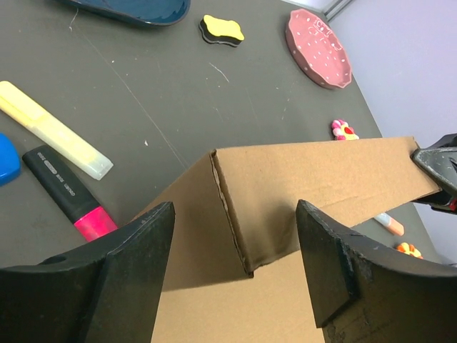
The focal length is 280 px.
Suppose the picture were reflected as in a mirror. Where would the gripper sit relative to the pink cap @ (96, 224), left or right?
left
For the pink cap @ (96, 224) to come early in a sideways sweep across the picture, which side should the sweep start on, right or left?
left
